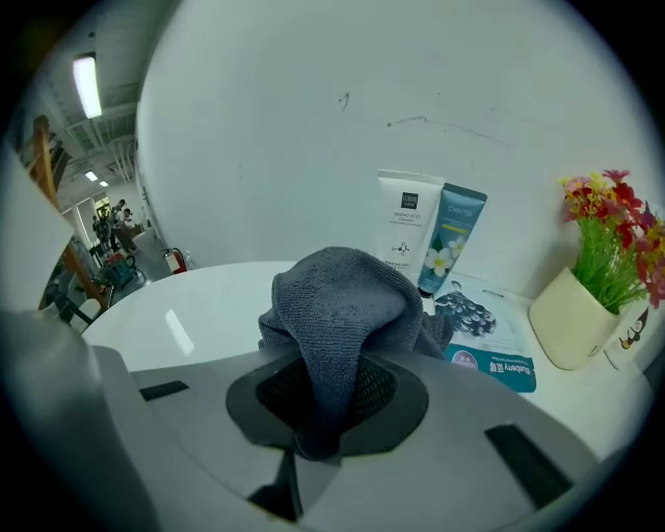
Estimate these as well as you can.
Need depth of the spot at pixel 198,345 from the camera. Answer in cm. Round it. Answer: 11 cm.
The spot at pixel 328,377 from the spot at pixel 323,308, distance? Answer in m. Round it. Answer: 0.04 m.
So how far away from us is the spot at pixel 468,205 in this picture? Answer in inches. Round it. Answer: 4 in.
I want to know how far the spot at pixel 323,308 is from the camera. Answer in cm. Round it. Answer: 8 cm.
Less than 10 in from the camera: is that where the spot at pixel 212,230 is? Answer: No.
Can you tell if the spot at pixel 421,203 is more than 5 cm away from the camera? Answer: Yes.
